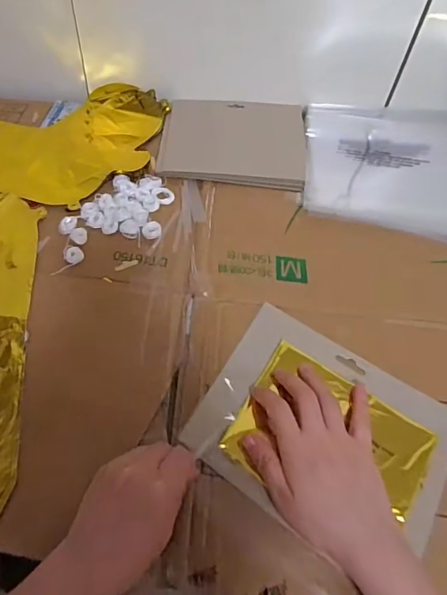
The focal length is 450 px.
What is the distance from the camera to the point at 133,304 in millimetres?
492

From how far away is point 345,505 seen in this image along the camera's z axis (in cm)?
40.3

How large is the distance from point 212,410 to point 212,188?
27.5cm

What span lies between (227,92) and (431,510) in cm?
55.7

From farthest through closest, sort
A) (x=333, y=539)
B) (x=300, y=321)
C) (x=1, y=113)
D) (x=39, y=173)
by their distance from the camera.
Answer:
(x=1, y=113), (x=39, y=173), (x=300, y=321), (x=333, y=539)

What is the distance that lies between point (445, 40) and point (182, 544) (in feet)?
2.090

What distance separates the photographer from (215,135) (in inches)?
25.26

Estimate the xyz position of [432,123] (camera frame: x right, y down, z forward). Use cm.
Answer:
(29.1, -25.5, 66.2)

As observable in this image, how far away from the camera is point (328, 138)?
629 millimetres

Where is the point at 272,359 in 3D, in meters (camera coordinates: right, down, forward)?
(0.042, 0.051, 0.480)

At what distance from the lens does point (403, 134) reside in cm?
64.8

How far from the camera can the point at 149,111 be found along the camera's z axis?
25.03 inches

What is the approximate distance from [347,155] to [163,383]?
1.289 ft

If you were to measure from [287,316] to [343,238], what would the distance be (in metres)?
0.125

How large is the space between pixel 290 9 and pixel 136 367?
20.64 inches

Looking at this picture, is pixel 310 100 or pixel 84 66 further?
pixel 310 100

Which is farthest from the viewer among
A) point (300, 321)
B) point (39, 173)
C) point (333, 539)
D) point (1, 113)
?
point (1, 113)

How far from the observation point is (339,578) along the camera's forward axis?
41.2cm

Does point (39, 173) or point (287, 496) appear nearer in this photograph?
point (287, 496)

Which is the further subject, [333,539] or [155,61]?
[155,61]

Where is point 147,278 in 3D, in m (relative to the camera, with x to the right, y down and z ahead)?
(-0.088, -0.027, 0.511)

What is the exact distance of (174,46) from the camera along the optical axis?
614mm

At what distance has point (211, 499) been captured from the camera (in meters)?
0.423
